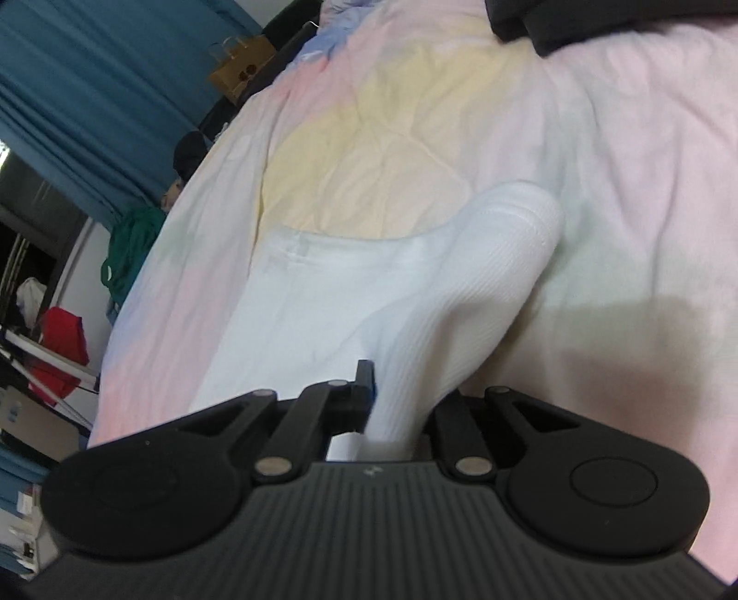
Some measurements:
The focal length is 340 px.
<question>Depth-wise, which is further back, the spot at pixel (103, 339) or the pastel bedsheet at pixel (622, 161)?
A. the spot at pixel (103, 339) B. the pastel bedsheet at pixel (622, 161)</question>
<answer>A</answer>
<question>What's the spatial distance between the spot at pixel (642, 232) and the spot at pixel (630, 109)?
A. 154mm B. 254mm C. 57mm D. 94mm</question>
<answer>D</answer>
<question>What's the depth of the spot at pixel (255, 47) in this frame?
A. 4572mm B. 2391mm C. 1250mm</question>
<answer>C</answer>
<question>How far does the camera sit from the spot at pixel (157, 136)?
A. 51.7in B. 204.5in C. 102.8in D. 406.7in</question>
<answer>A</answer>
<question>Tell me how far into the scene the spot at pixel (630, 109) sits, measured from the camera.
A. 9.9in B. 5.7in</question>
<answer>B</answer>
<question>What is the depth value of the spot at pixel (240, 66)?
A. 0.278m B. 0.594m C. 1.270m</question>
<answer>C</answer>
